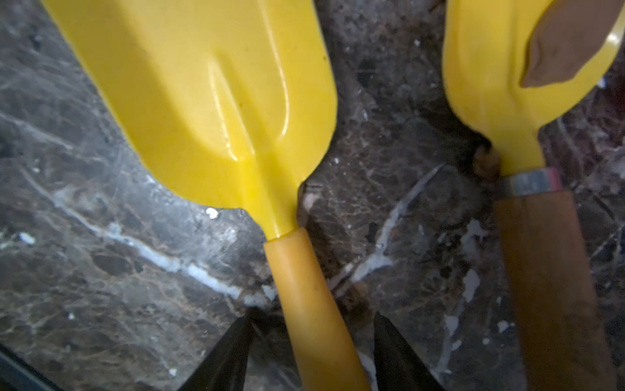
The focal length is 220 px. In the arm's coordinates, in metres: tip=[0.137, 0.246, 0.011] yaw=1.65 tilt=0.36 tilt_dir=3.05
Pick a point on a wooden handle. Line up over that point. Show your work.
Wooden handle: at (565, 349)
Going straight down, the gripper lands at: (310, 326)
Gap right in the image ≈ 0.080 m
Gap up in the image ≈ 0.010 m, ignoring height (the point only appears below the landing spot because of the viewpoint)
Image right, in the arm's axes = (cos(yaw), sin(yaw)) = (cos(1.65), sin(1.65)) = (-0.079, 0.997)
Image up, in the arm's axes = (-sin(yaw), cos(yaw)) = (-0.997, -0.079)
Move = gap right × image right + gap up × image up = 0.080 × (-0.079, 0.997) + 0.010 × (-0.997, -0.079) = (-0.016, 0.079) m
Target = tip + move = (0.137, 0.246) + (-0.016, 0.079) = (0.121, 0.325) m
Length of the move = √((-0.016)² + 0.079²) = 0.081 m
Already lined up (within 0.02 m)? 0.081 ≥ 0.02, so no
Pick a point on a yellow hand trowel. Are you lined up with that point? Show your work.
Yellow hand trowel: at (211, 75)
Going straight down, the gripper lands at: (310, 326)
Gap right in the image ≈ -0.037 m
Gap up in the image ≈ 0.093 m
Image right, in the arm's axes = (cos(yaw), sin(yaw)) = (cos(1.65), sin(1.65)) = (-0.079, 0.997)
Image up, in the arm's axes = (-sin(yaw), cos(yaw)) = (-0.997, -0.079)
Move = gap right × image right + gap up × image up = -0.037 × (-0.079, 0.997) + 0.093 × (-0.997, -0.079) = (-0.090, -0.044) m
Target = tip + move = (0.137, 0.246) + (-0.090, -0.044) = (0.047, 0.202) m
Length of the move = √((-0.090)² + (-0.044)²) = 0.100 m
Lined up (within 0.02 m)? 0.100 ≥ 0.02, so no
